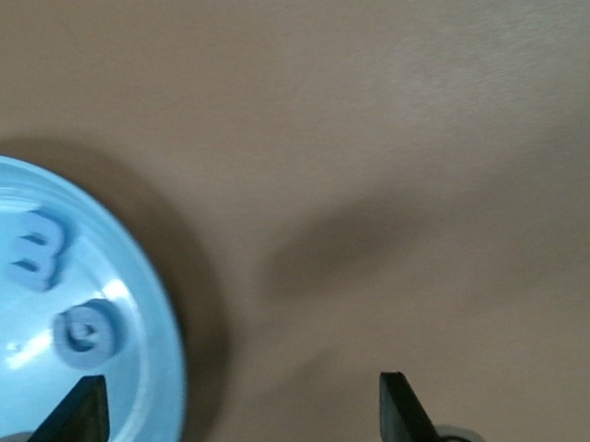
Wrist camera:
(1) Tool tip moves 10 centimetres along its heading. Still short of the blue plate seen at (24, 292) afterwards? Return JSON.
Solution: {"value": false}
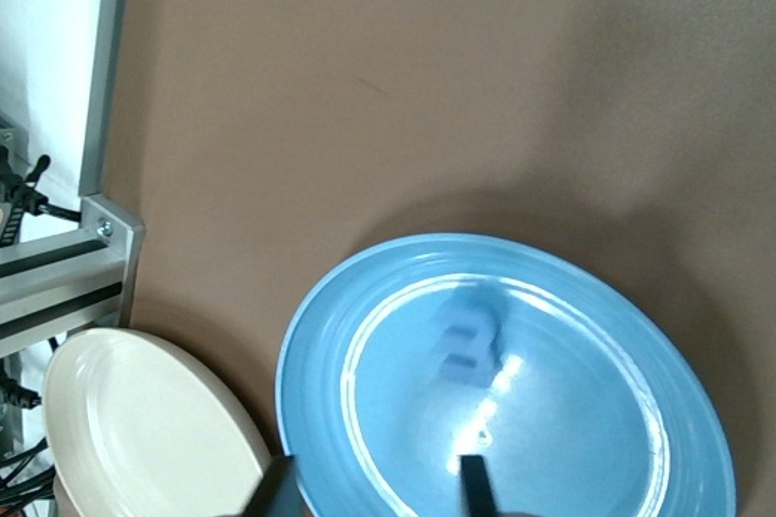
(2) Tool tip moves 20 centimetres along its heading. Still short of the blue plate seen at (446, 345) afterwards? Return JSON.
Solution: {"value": false}
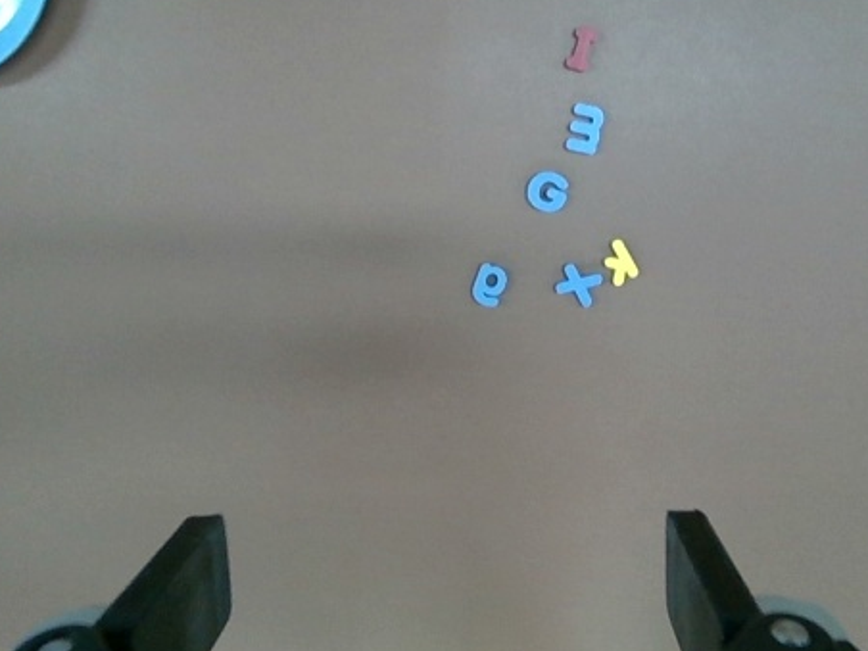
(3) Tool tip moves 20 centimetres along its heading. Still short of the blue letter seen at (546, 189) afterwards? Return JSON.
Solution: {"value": true}
